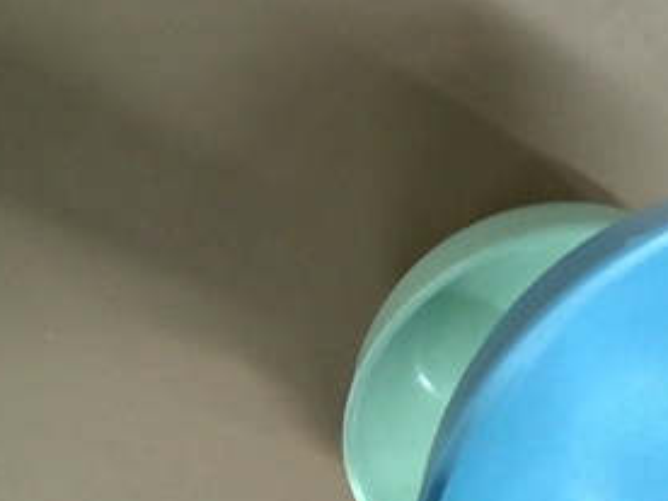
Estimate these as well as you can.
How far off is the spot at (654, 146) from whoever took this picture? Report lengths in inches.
11.5

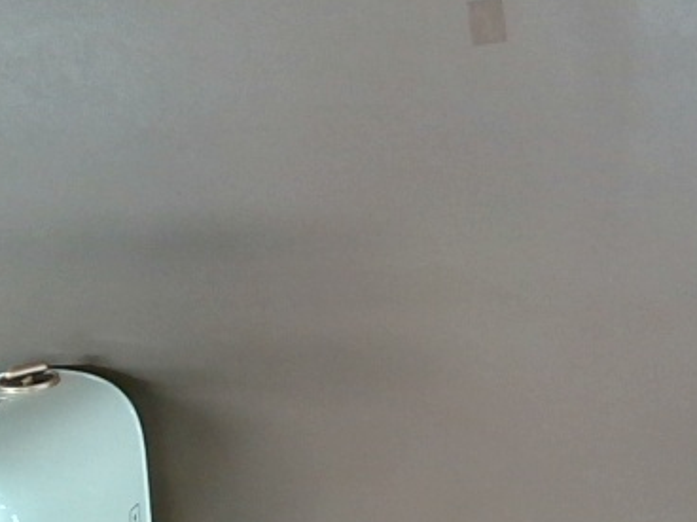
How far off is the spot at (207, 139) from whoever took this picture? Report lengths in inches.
21.5

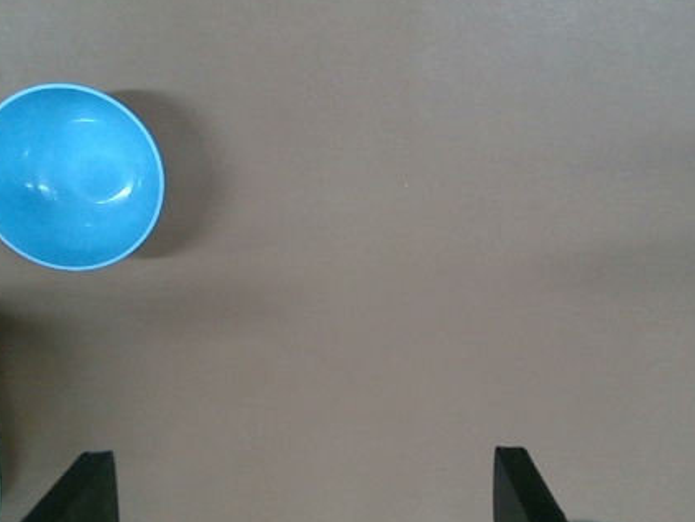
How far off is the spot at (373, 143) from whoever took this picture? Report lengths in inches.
19.8

